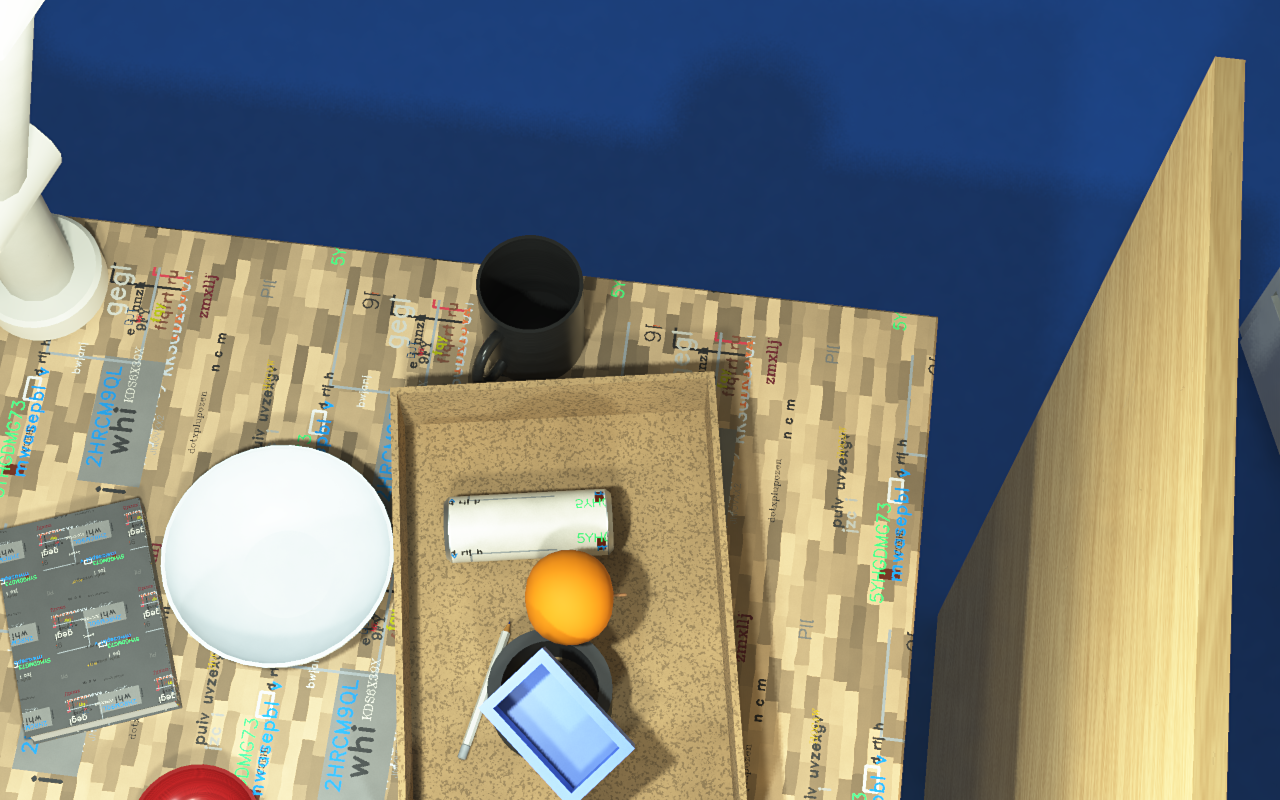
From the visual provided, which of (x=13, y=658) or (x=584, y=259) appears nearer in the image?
(x=13, y=658)

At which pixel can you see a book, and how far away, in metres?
(86,621), 1.762 metres

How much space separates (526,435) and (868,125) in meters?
1.27

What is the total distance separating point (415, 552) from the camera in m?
1.81

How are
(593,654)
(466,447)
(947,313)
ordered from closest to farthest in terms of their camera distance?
(593,654) < (466,447) < (947,313)

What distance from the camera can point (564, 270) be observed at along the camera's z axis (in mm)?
1830

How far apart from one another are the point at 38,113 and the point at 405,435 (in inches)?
53.07

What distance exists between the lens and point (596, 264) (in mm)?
2905

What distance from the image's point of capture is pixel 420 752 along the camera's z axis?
175.0 centimetres

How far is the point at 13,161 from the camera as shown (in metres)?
1.61

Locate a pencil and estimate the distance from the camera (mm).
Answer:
(481, 698), 1759 mm

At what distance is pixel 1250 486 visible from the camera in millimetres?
2804

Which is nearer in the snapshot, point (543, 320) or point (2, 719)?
point (2, 719)

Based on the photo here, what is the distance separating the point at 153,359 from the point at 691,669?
0.52 metres

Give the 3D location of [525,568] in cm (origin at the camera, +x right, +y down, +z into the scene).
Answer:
(-9.3, 13.6, 180.5)

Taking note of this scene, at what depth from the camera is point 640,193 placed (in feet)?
9.66

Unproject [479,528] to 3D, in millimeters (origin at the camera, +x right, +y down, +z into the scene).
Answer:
(-127, 102, 1763)

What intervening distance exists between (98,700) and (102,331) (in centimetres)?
32.6

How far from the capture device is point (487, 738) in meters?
1.75
